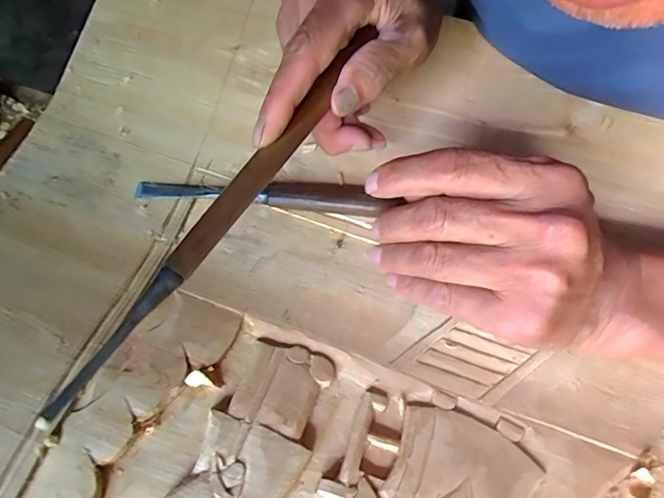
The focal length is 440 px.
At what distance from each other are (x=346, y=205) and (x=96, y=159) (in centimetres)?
18.6

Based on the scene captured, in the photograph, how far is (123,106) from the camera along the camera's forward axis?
0.33 meters

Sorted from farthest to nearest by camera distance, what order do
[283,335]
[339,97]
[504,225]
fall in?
[283,335]
[339,97]
[504,225]

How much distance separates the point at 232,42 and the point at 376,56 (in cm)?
16.1

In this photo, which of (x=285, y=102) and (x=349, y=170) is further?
(x=349, y=170)

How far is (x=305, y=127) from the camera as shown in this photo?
0.22 meters

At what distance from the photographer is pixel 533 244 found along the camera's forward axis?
18.9cm

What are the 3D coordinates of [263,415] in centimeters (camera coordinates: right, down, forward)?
(-3.5, 8.7, 22.7)

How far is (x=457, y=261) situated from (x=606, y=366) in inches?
5.26

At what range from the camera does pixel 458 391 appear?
0.25 m

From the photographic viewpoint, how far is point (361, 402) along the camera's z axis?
0.24 metres

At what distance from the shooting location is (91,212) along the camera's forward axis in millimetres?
299

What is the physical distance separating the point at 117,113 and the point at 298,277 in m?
0.19

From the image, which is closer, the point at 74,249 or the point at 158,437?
the point at 158,437

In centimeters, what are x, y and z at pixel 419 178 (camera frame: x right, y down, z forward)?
(4.2, -3.4, 21.0)

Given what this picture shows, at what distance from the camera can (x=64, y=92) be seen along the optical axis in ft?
1.11

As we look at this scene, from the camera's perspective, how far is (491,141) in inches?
12.19

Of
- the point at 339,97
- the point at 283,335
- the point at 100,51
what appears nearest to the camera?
the point at 339,97

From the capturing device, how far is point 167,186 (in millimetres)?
302

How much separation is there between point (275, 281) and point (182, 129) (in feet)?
0.46

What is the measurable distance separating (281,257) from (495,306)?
14.0cm

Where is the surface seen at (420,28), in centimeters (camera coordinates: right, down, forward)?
(4.8, -11.9, 23.4)
